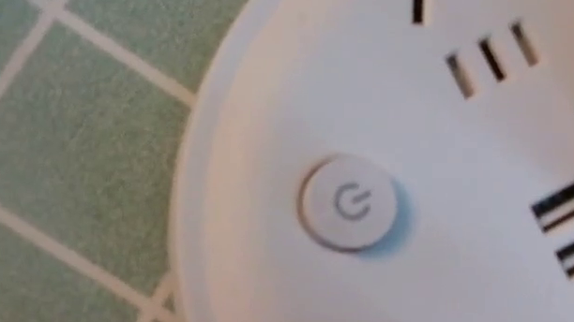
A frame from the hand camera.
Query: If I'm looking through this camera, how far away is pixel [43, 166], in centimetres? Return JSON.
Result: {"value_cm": 16.0}
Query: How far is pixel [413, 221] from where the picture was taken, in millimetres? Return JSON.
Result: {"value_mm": 139}
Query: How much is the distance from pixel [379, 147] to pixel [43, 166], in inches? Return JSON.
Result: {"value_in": 2.5}
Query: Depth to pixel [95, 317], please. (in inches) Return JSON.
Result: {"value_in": 6.2}
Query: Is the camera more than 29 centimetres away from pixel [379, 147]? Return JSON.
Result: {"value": false}
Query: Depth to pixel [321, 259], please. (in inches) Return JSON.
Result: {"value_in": 5.4}
